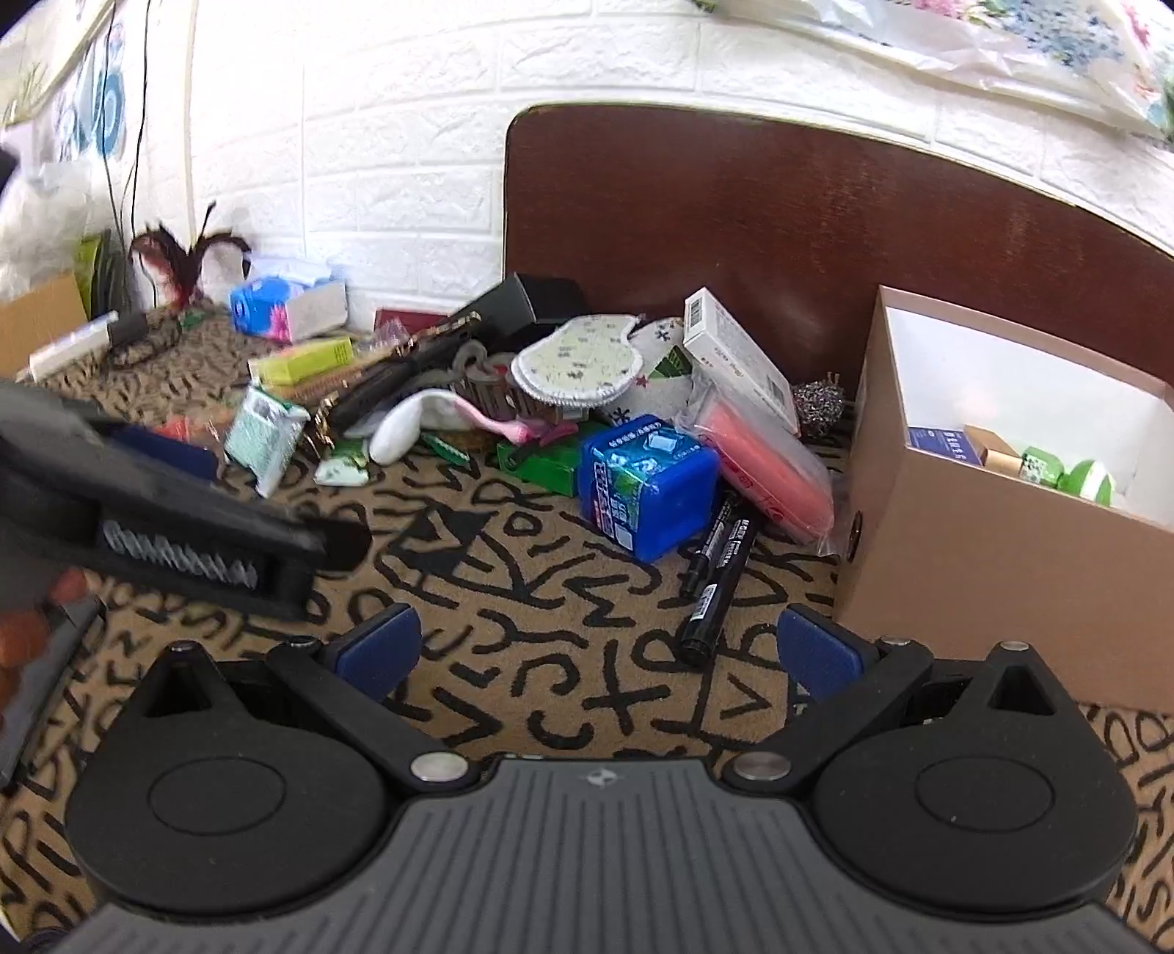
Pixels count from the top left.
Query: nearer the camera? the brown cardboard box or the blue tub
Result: It looks like the brown cardboard box is nearer.
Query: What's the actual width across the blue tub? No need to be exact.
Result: 3 in wide.
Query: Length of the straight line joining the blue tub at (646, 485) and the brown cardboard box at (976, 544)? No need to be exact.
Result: Just about 6 in.
